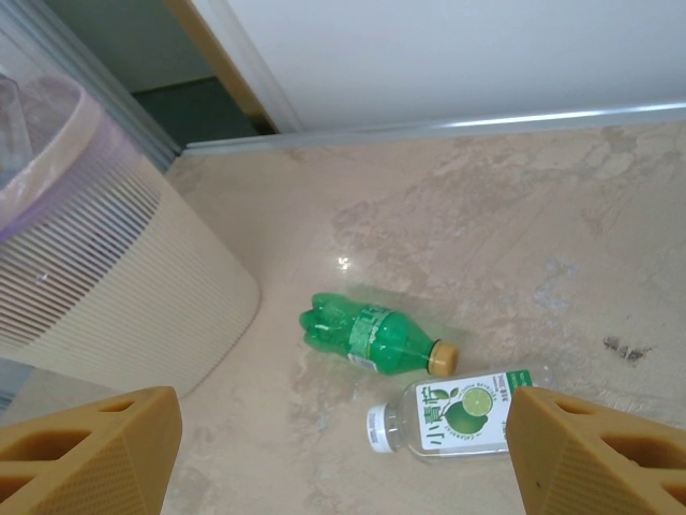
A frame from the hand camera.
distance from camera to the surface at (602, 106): 50.7 centimeters.
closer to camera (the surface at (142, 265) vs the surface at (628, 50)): The surface at (142, 265).
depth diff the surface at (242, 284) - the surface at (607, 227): 10.6 centimeters.
